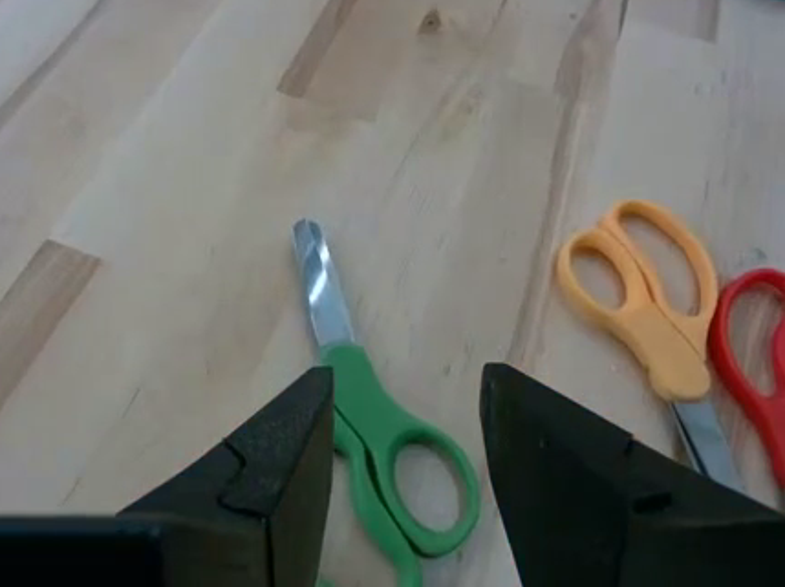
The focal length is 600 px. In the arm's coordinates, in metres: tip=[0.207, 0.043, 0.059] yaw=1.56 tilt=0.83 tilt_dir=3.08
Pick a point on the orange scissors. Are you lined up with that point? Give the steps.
Orange scissors: at (661, 333)
Going straight down, the gripper lands at: (376, 465)
Gap right in the image ~ 0.097 m
Gap up in the image ~ 0.044 m
Image right, in the arm's axes = (cos(yaw), sin(yaw)) = (cos(1.56), sin(1.56)) = (0.011, 1.000)
Image up, in the arm's axes = (-sin(yaw), cos(yaw)) = (-1.000, 0.011)
Move = gap right * image right + gap up * image up = 0.097 * (0.011, 1.000) + 0.044 * (-1.000, 0.011) = (-0.043, 0.097) m
Target = tip + move = (0.207, 0.043) + (-0.043, 0.097) = (0.164, 0.140) m
Length of the move = sqrt((-0.043)**2 + 0.097**2) = 0.106 m
Lined up (within 0.02 m)? 0.106 >= 0.02, so no
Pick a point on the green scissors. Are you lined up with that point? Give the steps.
Green scissors: at (376, 426)
Going straight down, the gripper lands at: (376, 465)
Gap right in the image ~ 0.000 m
Gap up in the image ~ 0.012 m
Image right, in the arm's axes = (cos(yaw), sin(yaw)) = (cos(1.56), sin(1.56)) = (0.011, 1.000)
Image up, in the arm's axes = (-sin(yaw), cos(yaw)) = (-1.000, 0.011)
Move = gap right * image right + gap up * image up = 0.000 * (0.011, 1.000) + 0.012 * (-1.000, 0.011) = (-0.012, 0.000) m
Target = tip + move = (0.207, 0.043) + (-0.012, 0.000) = (0.195, 0.043) m
Length of the move = sqrt((-0.012)**2 + 0.000**2) = 0.012 m
Lined up (within 0.02 m)? 0.012 < 0.02, so yes
